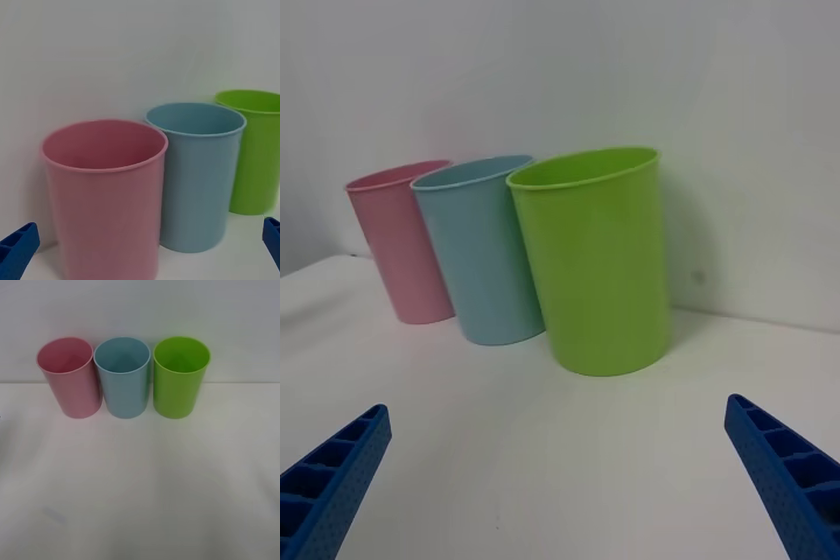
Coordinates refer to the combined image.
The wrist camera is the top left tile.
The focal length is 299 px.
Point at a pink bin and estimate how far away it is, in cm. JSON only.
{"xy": [105, 211], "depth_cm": 34.8}
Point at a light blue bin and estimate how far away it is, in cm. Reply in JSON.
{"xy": [196, 177], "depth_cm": 44.7}
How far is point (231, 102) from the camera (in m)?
0.656
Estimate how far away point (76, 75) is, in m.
0.445
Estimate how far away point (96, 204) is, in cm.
34.2
